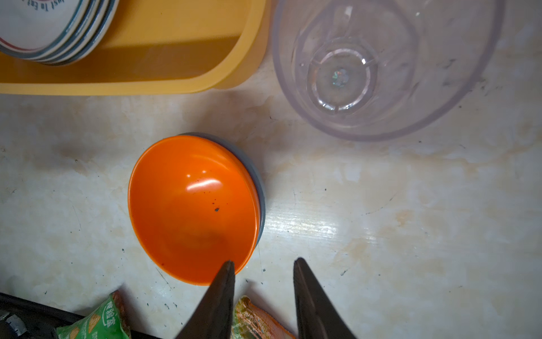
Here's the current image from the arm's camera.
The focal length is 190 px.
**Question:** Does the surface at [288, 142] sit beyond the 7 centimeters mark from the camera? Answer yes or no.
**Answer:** yes

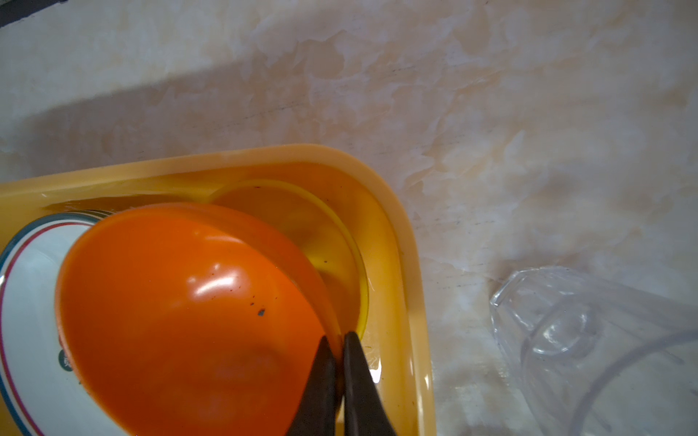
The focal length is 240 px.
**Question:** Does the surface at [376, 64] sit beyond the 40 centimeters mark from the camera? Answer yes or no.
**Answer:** no

